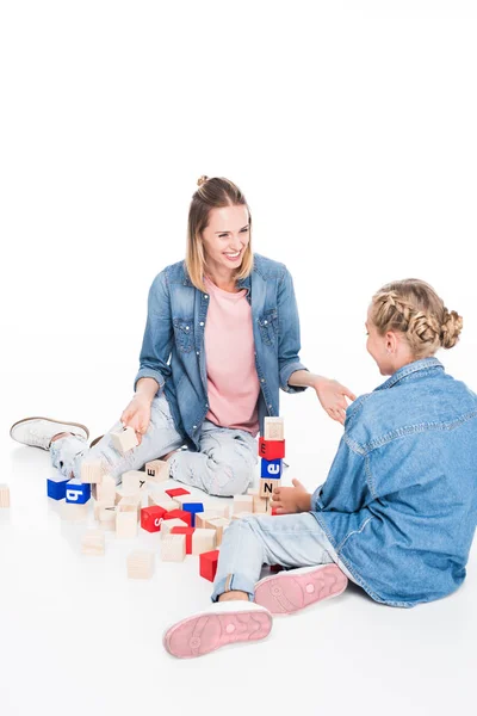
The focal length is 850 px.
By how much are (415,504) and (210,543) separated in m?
0.68

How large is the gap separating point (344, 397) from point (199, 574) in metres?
0.74

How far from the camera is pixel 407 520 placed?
6.70 ft

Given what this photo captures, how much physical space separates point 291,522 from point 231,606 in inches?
13.9

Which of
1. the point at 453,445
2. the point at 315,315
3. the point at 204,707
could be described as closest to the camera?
the point at 204,707

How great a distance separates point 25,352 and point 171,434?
196 cm

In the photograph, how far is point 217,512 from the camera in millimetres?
2668

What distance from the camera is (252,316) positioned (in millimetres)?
3068

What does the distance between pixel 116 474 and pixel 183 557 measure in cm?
71

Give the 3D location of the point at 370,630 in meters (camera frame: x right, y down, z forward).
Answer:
(0.31, 0.64, 2.00)

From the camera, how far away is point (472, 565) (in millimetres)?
2396

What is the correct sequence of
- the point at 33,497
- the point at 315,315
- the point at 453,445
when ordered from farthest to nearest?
the point at 315,315
the point at 33,497
the point at 453,445

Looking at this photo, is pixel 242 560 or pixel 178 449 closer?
pixel 242 560

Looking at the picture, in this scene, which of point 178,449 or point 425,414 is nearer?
point 425,414

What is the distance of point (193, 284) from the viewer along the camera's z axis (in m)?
3.07

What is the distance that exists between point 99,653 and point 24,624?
0.24m

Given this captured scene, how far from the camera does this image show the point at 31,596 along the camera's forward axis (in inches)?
86.1

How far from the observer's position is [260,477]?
295 centimetres

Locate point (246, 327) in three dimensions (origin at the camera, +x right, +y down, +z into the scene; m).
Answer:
(0.03, -0.11, 3.10)

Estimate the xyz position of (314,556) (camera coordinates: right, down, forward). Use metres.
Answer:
(0.19, 0.50, 2.15)

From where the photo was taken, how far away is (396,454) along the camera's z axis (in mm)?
2037

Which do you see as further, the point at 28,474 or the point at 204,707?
the point at 28,474

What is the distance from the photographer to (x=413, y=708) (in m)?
1.71
